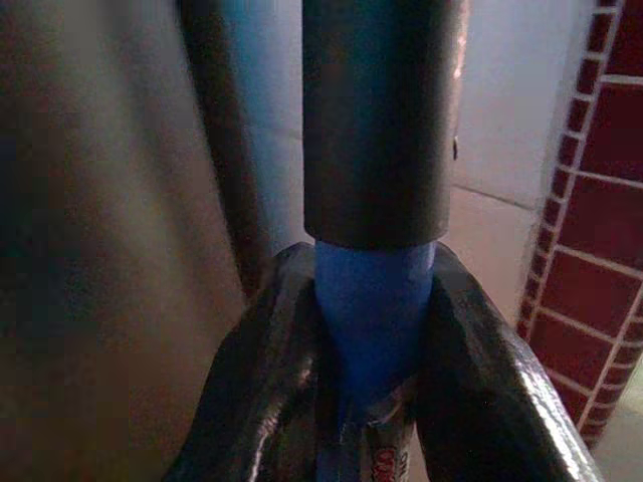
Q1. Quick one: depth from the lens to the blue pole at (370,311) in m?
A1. 0.065

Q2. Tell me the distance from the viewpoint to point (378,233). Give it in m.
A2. 0.060

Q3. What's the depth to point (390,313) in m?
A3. 0.065

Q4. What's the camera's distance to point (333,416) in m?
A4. 0.075

